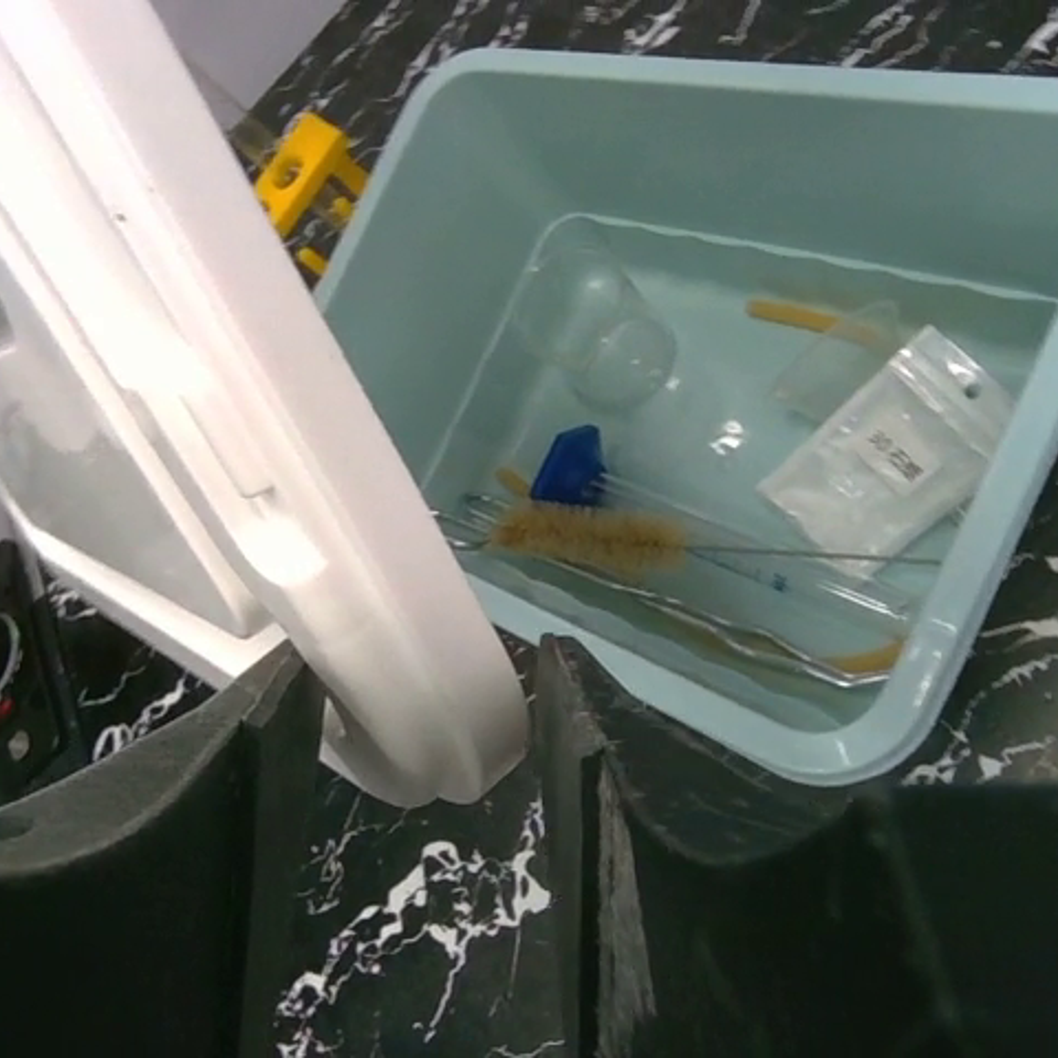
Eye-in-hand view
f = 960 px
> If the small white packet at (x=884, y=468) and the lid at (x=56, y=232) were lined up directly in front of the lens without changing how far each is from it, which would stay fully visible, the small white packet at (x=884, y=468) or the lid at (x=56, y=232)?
the lid
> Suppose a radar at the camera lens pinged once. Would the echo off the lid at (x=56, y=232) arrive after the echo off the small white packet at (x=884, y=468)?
no
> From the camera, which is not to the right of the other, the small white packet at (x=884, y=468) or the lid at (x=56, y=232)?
the lid
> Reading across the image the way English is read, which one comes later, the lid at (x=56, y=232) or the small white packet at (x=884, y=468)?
the small white packet
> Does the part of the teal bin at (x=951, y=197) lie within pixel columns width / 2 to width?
yes
